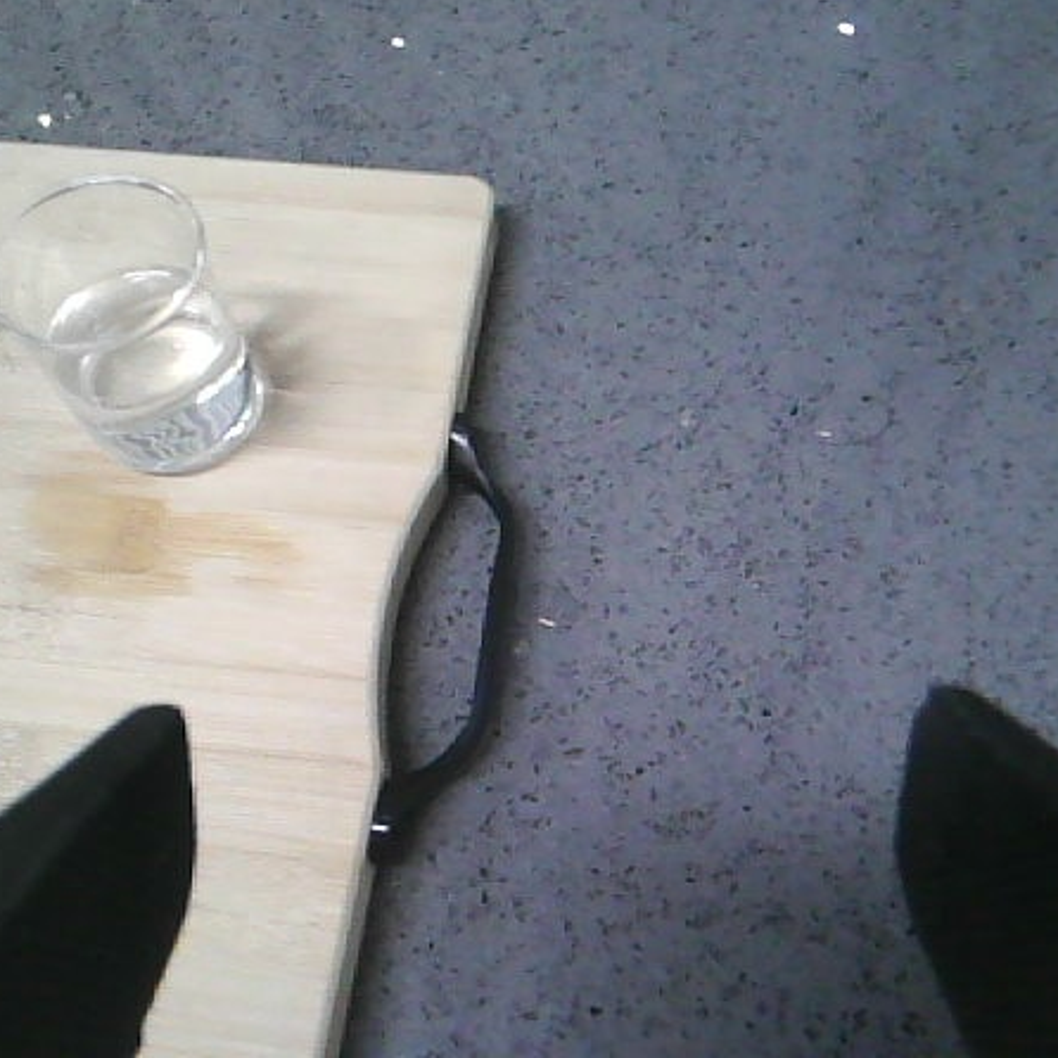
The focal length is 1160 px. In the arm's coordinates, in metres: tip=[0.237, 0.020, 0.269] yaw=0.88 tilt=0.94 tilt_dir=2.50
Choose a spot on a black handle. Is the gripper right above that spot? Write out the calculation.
Black handle: pixel (406, 791)
Going straight down, the gripper lands at: (621, 1013)
Error right in the picture ≈ -0.045 m
Error up in the picture ≈ 0.043 m
Picture right, in the arm's axes = (cos(yaw), sin(yaw)) = (cos(0.88), sin(0.88)) = (0.637, 0.771)
Picture up, in the arm's axes = (-sin(yaw), cos(yaw)) = (-0.771, 0.637)
Move = error right × picture right + error up × picture up = -0.045 × (0.637, 0.771) + 0.043 × (-0.771, 0.637) = (-0.062, -0.007) m
Goal = tip + move = (0.237, 0.020) + (-0.062, -0.007) = (0.175, 0.013) m
Distance to move = √((-0.062)² + (-0.007)²) = 0.062 m
Lined up (within 0.02 m)? 0.062 ≥ 0.02, so no
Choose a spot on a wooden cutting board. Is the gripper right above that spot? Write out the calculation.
Wooden cutting board: pixel (1, 589)
Going straight down, the gripper lands at: (621, 1013)
Error right in the picture ≈ -0.144 m
Error up in the picture ≈ 0.095 m
Picture right, in the arm's axes = (cos(yaw), sin(yaw)) = (cos(0.88), sin(0.88)) = (0.637, 0.771)
Picture up, in the arm's axes = (-sin(yaw), cos(yaw)) = (-0.771, 0.637)
Move = error right × picture right + error up × picture up = -0.144 × (0.637, 0.771) + 0.095 × (-0.771, 0.637) = (-0.165, -0.051) m
Goal = tip + move = (0.237, 0.020) + (-0.165, -0.051) = (0.072, -0.031) m
Distance to move = √((-0.165)² + (-0.051)²) = 0.173 m
Lined up (within 0.02 m)? 0.173 ≥ 0.02, so no
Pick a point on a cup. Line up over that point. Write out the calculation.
Cup: pixel (60, 300)
Going straight down, the gripper lands at: (621, 1013)
Error right in the picture ≈ -0.118 m
Error up in the picture ≈ 0.143 m
Picture right, in the arm's axes = (cos(yaw), sin(yaw)) = (cos(0.88), sin(0.88)) = (0.637, 0.771)
Picture up, in the arm's axes = (-sin(yaw), cos(yaw)) = (-0.771, 0.637)
Move = error right × picture right + error up × picture up = -0.118 × (0.637, 0.771) + 0.143 × (-0.771, 0.637) = (-0.185, 0.000) m
Goal = tip + move = (0.237, 0.020) + (-0.185, 0.000) = (0.052, 0.020) m
Distance to move = √((-0.185)² + 0.000²) = 0.185 m
Lined up before moving (within 0.02 m)? 0.185 ≥ 0.02, so no
